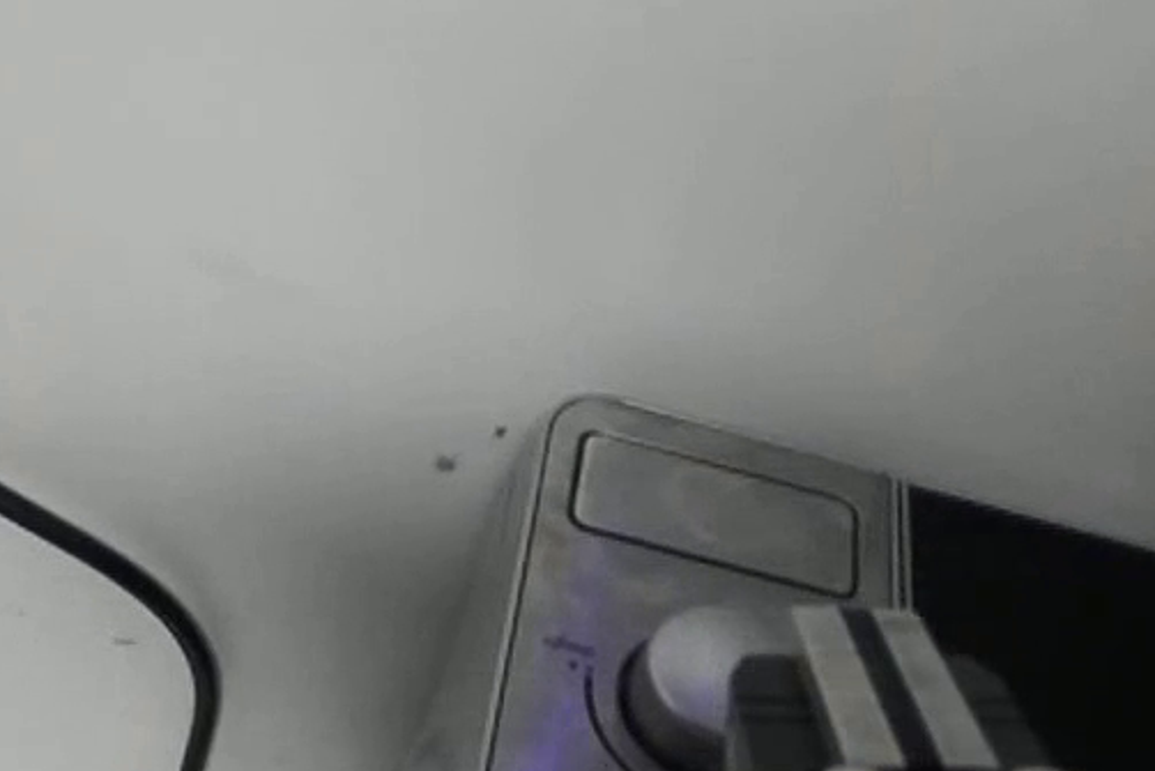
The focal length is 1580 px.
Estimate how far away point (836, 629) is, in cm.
16.4
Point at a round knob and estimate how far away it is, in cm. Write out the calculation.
Position in the image: (689, 677)
Endpoints: (652, 760), (731, 609)
Span in the image = sqrt((731 - 652)^2 + (760 - 609)^2) = 170 px
Physical span: about 3.2 cm
Distance from the camera = focal length * physical span / span in the image = 1580 * 3.2 / 170 = 29.7 cm
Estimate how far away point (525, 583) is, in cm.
29.3
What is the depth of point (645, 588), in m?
0.299
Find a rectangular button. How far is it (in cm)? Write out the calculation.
Position in the image: (718, 516)
Endpoints: (576, 476), (849, 551)
Span in the image = sqrt((849 - 576)^2 + (551 - 476)^2) = 283 px
Physical span: about 5.7 cm
Distance from the camera = focal length * physical span / span in the image = 1580 * 5.7 / 283 = 31.8 cm
